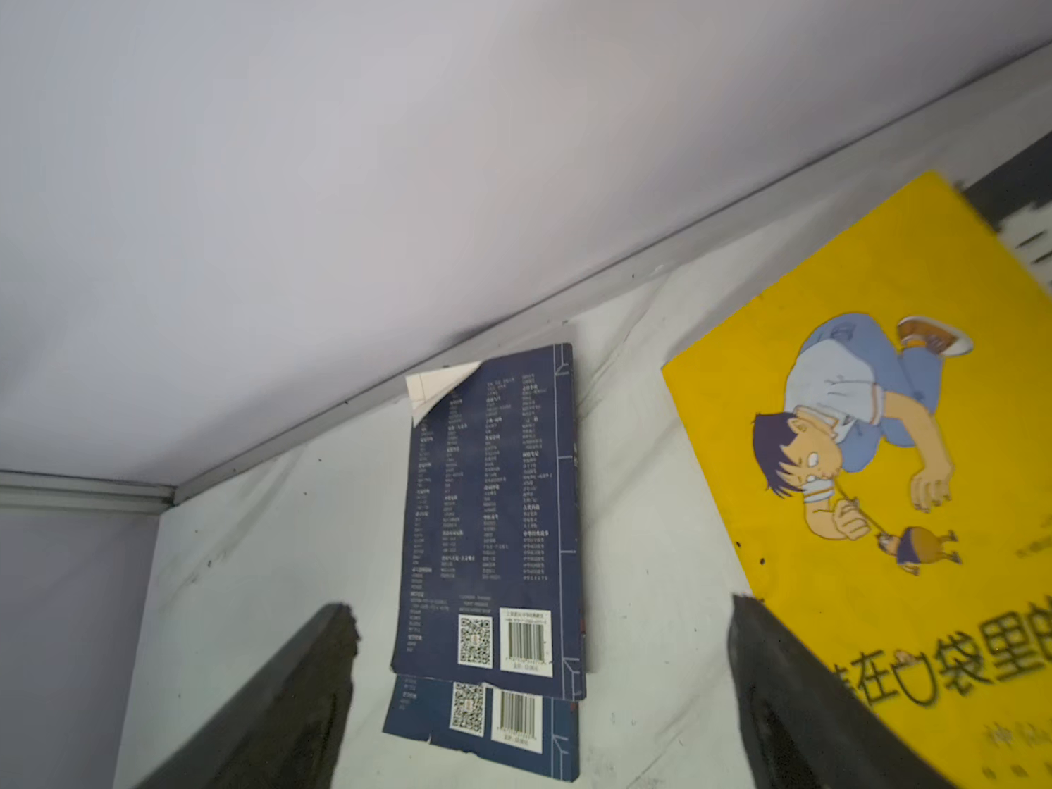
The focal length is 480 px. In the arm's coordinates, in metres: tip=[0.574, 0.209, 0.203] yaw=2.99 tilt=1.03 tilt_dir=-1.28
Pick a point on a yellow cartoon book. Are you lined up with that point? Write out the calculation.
Yellow cartoon book: at (967, 505)
Going straight down, the gripper lands at: (746, 596)
Gap right in the picture ~ 0.088 m
Gap up in the picture ~ 0.030 m
Picture right, in the arm's axes = (cos(yaw), sin(yaw)) = (cos(2.99), sin(2.99)) = (-0.989, 0.151)
Picture up, in the arm's axes = (-sin(yaw), cos(yaw)) = (-0.151, -0.989)
Move = gap right * picture right + gap up * picture up = 0.088 * (-0.989, 0.151) + 0.030 * (-0.151, -0.989) = (-0.092, -0.016) m
Goal = tip + move = (0.574, 0.209) + (-0.092, -0.016) = (0.482, 0.193) m
Length of the move = sqrt((-0.092)**2 + (-0.016)**2) = 0.093 m
Lined up (within 0.02 m)? 0.093 >= 0.02, so no
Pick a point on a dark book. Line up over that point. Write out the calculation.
Dark book: at (492, 617)
Going straight down, the gripper lands at: (746, 596)
Gap right in the picture ~ -0.138 m
Gap up in the picture ~ -0.011 m
Picture right, in the arm's axes = (cos(yaw), sin(yaw)) = (cos(2.99), sin(2.99)) = (-0.989, 0.151)
Picture up, in the arm's axes = (-sin(yaw), cos(yaw)) = (-0.151, -0.989)
Move = gap right * picture right + gap up * picture up = -0.138 * (-0.989, 0.151) + (-0.011) * (-0.151, -0.989) = (0.138, -0.010) m
Goal = tip + move = (0.574, 0.209) + (0.138, -0.010) = (0.712, 0.199) m
Length of the move = sqrt(0.138**2 + (-0.010)**2) = 0.138 m
Lined up before moving (within 0.02 m)? 0.138 >= 0.02, so no
